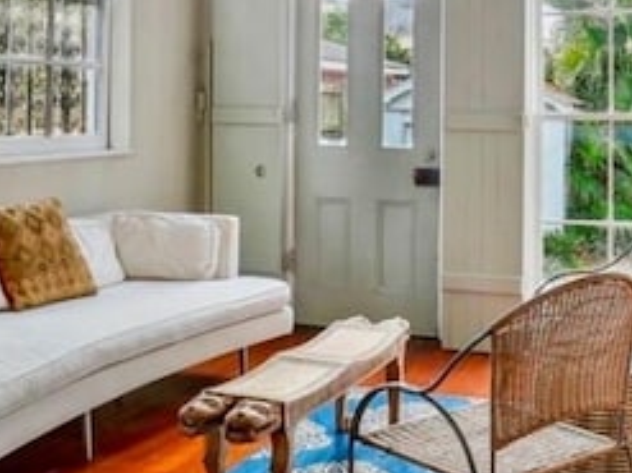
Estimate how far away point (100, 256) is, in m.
3.80
